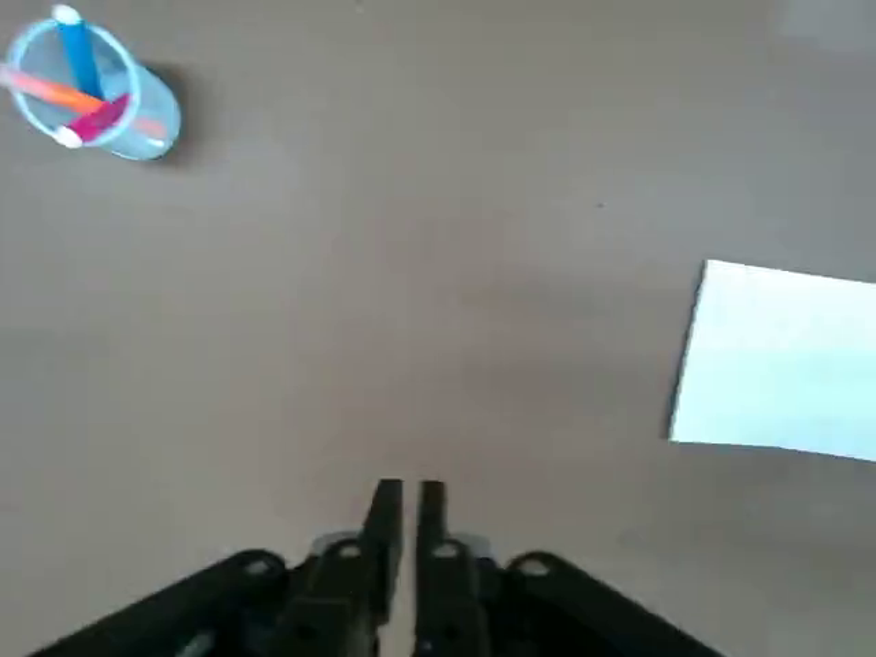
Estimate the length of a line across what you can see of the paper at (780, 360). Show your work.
True size ≈ 21.0 cm
Edges: (773, 446), (789, 273)
Apparent size = √((789 - 773)² + (446 - 273)²) = 174 px
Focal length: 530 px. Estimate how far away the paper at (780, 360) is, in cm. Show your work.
Distance from the camera = focal length × true size / apparent size = 530 × 21.0 / 174 = 64.0 cm
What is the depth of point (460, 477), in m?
0.607
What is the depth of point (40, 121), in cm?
41.9
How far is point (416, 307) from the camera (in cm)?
56.2
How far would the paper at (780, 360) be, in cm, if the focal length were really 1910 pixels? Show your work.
Distance from the camera = focal length × true size / apparent size = 1910 × 21.0 / 174 = 230.5 cm
